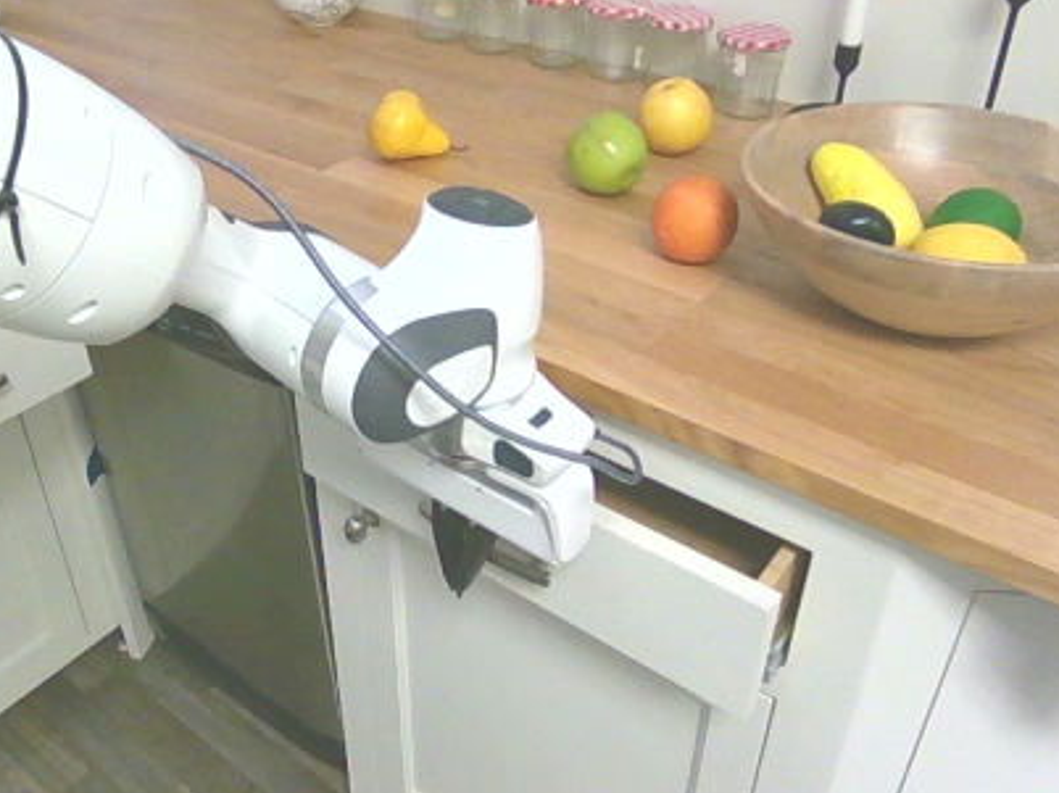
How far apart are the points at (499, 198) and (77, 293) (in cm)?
30.0
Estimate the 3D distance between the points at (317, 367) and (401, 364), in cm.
5.5
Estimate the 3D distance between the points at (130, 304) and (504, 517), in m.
0.39
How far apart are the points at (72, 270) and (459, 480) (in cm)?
41.4
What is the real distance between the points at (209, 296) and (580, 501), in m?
0.28
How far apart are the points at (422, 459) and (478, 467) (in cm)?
5.4
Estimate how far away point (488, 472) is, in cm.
72.2
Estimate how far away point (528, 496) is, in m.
0.70
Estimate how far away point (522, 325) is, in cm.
64.6
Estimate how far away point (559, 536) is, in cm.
69.0
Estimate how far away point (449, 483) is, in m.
0.75
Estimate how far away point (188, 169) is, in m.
0.42
